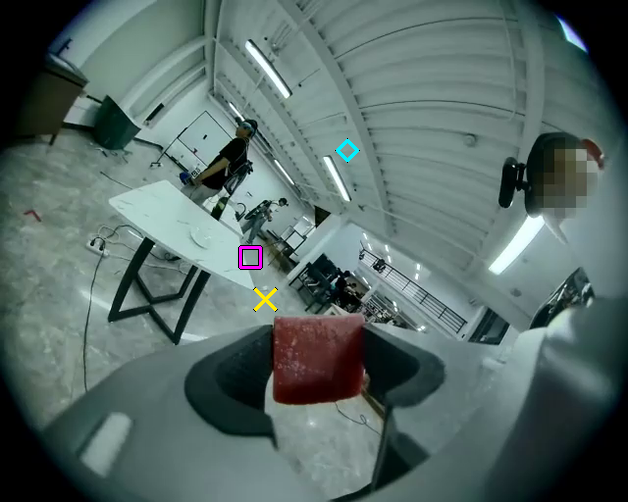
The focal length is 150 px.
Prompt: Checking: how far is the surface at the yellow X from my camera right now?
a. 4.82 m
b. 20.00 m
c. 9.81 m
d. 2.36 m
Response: d

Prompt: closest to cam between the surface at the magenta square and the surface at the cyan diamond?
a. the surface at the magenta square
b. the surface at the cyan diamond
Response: b

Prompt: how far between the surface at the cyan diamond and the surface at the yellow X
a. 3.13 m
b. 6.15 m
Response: a

